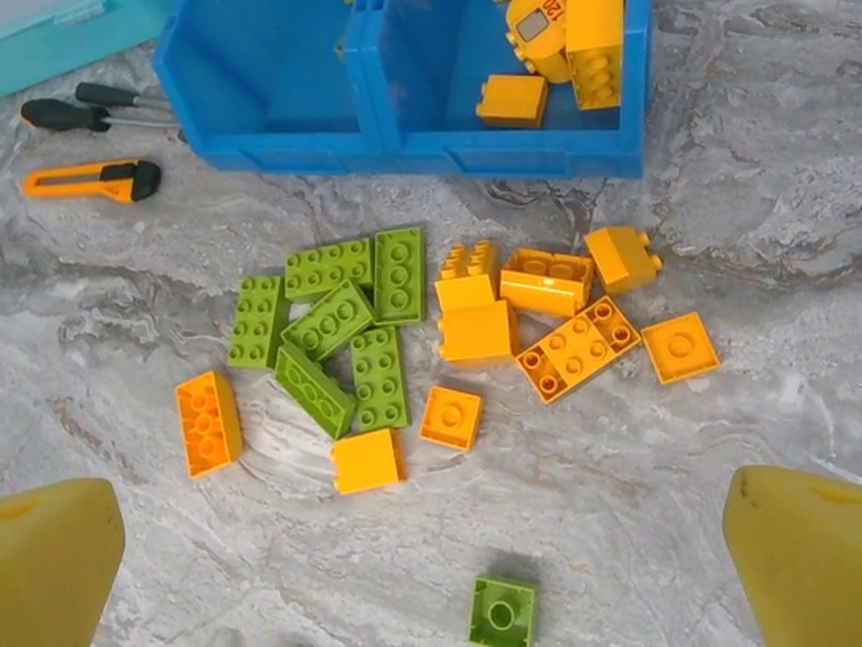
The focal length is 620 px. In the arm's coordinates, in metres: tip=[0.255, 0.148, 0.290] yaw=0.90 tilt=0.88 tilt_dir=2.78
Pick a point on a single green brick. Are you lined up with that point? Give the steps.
Single green brick: at (500, 612)
Going straight down, the gripper lands at: (598, 510)
Error right in the image ~ -0.053 m
Error up in the image ~ -0.049 m
Image right, in the arm's axes = (cos(yaw), sin(yaw)) = (cos(0.90), sin(0.90)) = (0.622, 0.783)
Image up, in the arm's axes = (-sin(yaw), cos(yaw)) = (-0.783, 0.622)
Move = error right * image right + error up * image up = -0.053 * (0.622, 0.783) + (-0.049) * (-0.783, 0.622) = (0.005, -0.072) m
New position = tip + move = (0.255, 0.148) + (0.005, -0.072) = (0.260, 0.076) m
Distance to move = sqrt(0.005**2 + (-0.072)**2) = 0.072 m
Lined up (within 0.02 m)? 0.072 >= 0.02, so no
